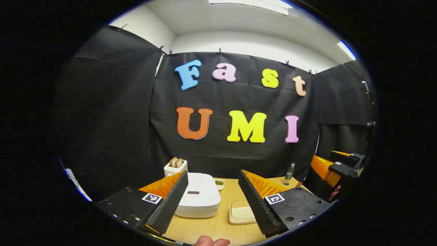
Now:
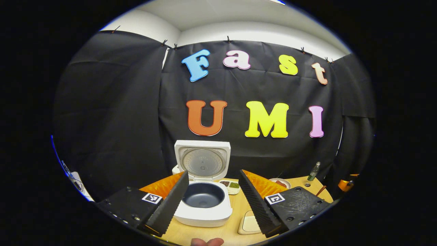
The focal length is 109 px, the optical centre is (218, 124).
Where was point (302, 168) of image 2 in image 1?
[281, 169]
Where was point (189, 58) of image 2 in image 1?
[182, 67]
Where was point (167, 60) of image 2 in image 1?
[161, 66]
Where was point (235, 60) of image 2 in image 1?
[223, 73]
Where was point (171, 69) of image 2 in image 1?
[164, 75]
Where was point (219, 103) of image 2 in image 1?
[206, 111]
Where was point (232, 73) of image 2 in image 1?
[219, 85]
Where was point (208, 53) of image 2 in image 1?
[200, 64]
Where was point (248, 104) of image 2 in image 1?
[230, 112]
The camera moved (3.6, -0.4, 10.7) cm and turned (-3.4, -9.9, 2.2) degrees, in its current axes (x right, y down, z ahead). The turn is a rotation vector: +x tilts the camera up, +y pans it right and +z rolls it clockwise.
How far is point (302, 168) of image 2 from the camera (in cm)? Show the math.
In image 1: (281, 169)
Lens distortion: too large to triangulate
Estimated depth ≈ 64.6 cm
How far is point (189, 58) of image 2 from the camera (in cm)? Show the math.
In image 1: (182, 67)
Lens distortion: too large to triangulate
Estimated depth ≈ 75.9 cm
